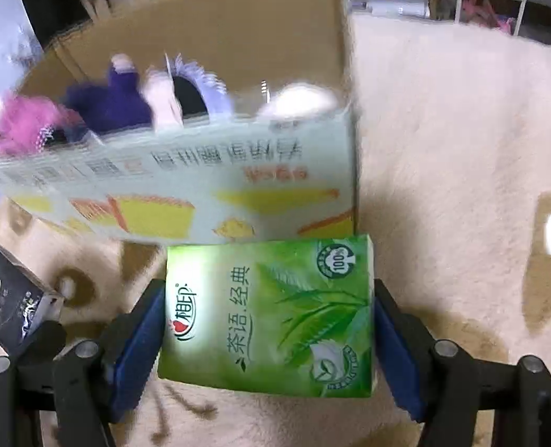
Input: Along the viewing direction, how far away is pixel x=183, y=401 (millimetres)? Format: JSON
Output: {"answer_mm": 178}
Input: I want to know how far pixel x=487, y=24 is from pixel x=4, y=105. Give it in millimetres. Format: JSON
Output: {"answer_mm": 1103}
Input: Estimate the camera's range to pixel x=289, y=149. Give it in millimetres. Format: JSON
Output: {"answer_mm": 104}
